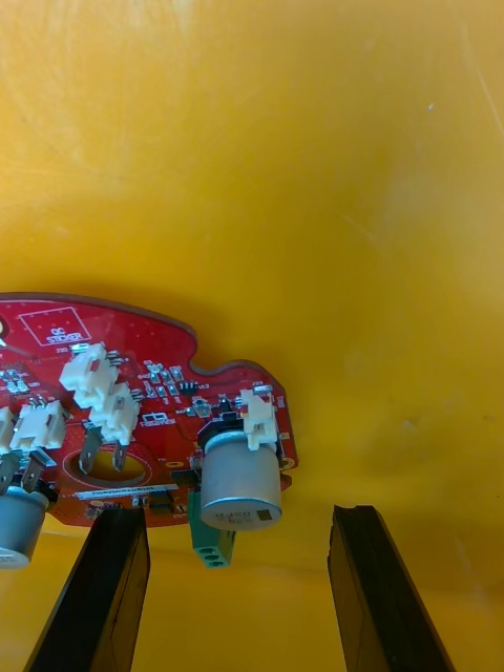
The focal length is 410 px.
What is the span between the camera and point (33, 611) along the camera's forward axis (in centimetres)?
12.2

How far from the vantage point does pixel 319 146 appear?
66 millimetres

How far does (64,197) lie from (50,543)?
0.11 m

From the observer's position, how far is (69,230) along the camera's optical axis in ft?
0.24

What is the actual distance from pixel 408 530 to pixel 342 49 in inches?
5.19

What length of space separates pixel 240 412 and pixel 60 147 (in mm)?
55

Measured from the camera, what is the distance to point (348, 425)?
4.04 inches

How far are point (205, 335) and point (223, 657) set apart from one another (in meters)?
0.11

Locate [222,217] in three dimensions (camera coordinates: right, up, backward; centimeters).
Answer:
(-0.4, 1.9, -7.3)

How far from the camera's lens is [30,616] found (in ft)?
0.40

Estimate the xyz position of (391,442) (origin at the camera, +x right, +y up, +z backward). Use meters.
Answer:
(0.038, -0.030, -0.106)

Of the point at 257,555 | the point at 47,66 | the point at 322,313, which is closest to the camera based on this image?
the point at 47,66

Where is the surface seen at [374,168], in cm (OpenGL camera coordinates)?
(2.2, 2.6, -6.8)

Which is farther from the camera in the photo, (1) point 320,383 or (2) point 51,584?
(2) point 51,584

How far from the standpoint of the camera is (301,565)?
0.14 metres

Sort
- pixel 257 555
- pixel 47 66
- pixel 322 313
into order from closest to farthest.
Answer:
pixel 47 66, pixel 322 313, pixel 257 555

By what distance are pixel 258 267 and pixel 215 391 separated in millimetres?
25

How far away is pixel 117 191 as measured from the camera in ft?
0.23

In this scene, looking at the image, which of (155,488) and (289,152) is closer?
(289,152)

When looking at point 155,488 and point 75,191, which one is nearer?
point 75,191

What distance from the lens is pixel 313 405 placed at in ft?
0.32

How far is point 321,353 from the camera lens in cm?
9.0
